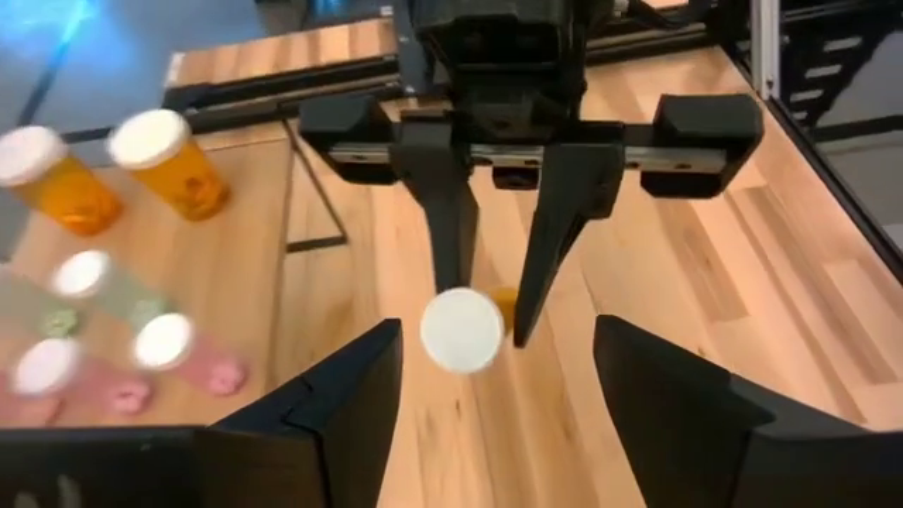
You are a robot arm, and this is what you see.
Question: Which way does the pink bottle located at 171,350 slide in the picture if it's pulled toward the white cap located at 462,322, left or right?
Answer: right

Question: If a robot mixed up left and right and fetched what it thought was the right one of the pink bottle located at 171,350 and the white cap located at 462,322 in this image, which would it bring, the white cap located at 462,322 or the pink bottle located at 171,350?
Answer: the pink bottle

Question: If the pink bottle located at 171,350 were picked up and set down right beside the white cap located at 462,322, would it have moved mostly away from the camera or toward the camera?
Answer: toward the camera

